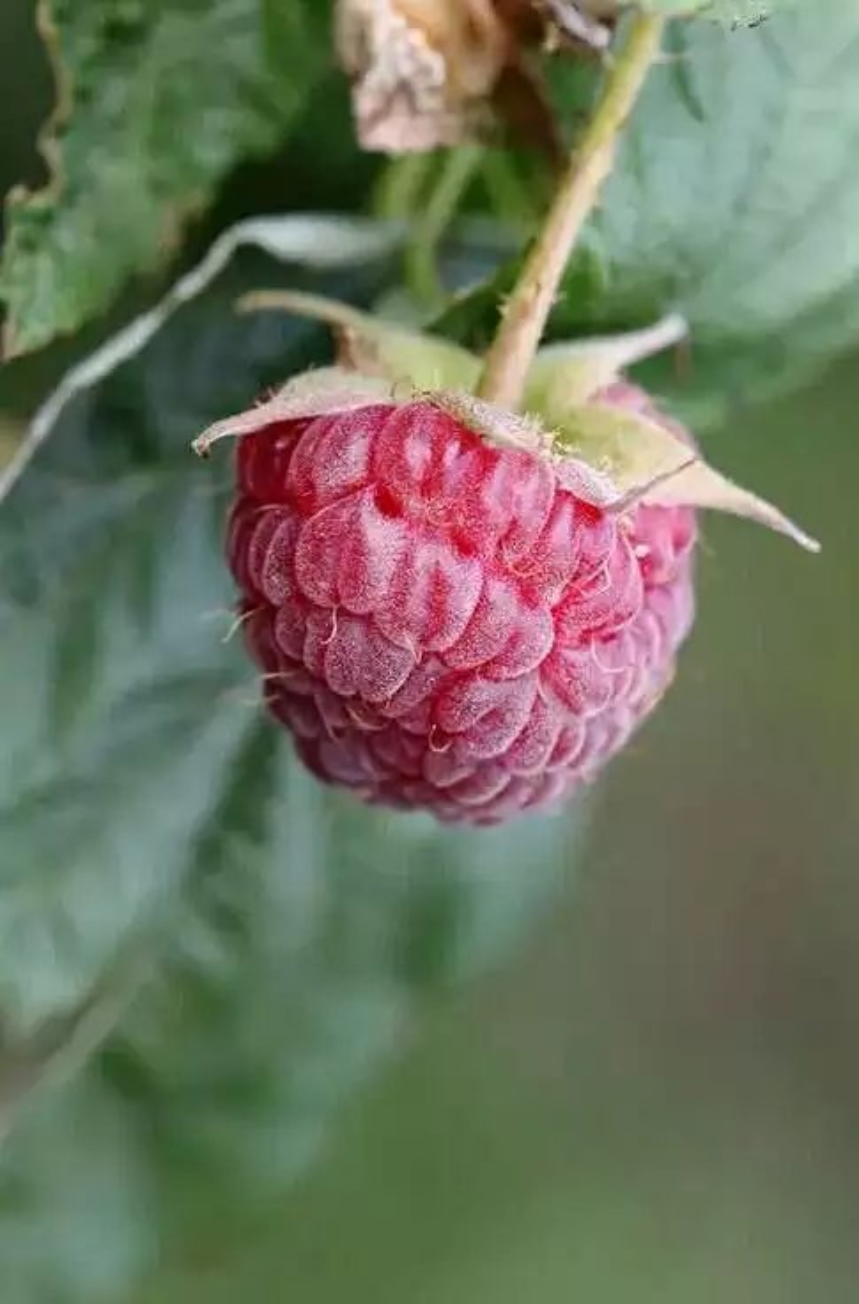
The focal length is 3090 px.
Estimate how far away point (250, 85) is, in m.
0.142
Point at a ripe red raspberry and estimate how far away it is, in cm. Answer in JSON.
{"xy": [452, 610], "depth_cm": 12.5}
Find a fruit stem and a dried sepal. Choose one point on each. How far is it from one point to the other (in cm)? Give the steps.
Fruit stem: pixel (567, 217), depth ≈ 12.7 cm
Dried sepal: pixel (661, 466), depth ≈ 12.7 cm
Gap across the image ≈ 1.1 cm
Depth gap = 12.7 - 12.7 = 0.0 cm
Total distance = √(gap across the image² + depth gap²) = √(1.1² + 0.0²) = 1.1 cm
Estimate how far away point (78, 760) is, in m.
0.159
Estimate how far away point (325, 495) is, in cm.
12.5
